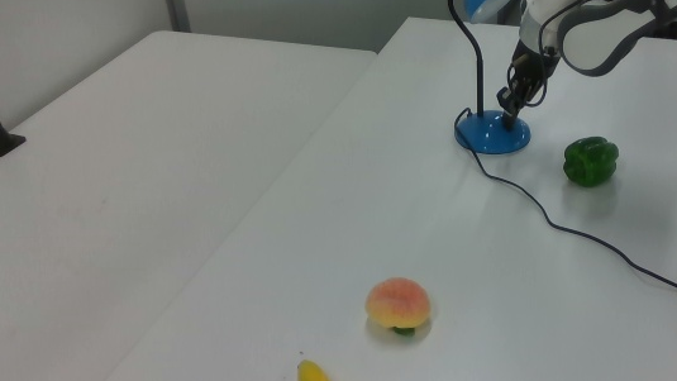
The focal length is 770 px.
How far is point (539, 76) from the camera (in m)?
1.260
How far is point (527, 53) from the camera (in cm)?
124.3
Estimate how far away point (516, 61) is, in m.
1.263
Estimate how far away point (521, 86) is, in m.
1.285
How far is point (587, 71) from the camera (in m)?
1.095
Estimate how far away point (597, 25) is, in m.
1.051
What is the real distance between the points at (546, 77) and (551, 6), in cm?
13.8
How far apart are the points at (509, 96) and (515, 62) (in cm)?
5.6
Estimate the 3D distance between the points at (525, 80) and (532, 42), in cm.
8.1
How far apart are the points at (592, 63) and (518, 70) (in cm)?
20.5
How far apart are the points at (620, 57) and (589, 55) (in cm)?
4.3
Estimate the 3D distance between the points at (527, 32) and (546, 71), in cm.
7.7
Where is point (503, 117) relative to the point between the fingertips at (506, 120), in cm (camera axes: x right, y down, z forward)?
-0.9, -0.4, -1.8
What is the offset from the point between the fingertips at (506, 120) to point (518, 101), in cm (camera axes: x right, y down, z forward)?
1.2, -2.4, -6.1
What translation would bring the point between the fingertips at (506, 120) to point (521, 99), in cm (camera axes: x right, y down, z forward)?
1.7, -2.7, -7.0
